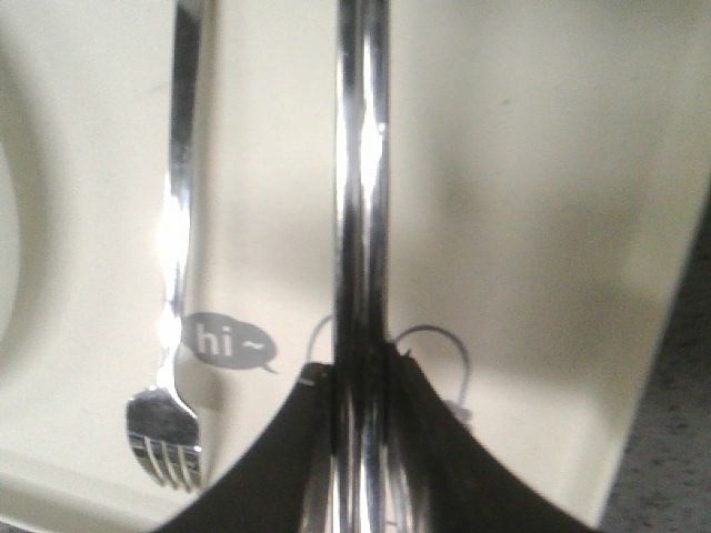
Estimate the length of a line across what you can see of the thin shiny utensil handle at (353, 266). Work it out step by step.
True size ≈ 1.1 cm
Endpoints: (336, 266), (386, 266)
Size in the image = 386 − 336 = 50 px
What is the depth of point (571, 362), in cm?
15.0
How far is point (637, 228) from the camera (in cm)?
13.7
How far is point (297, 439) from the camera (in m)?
0.083
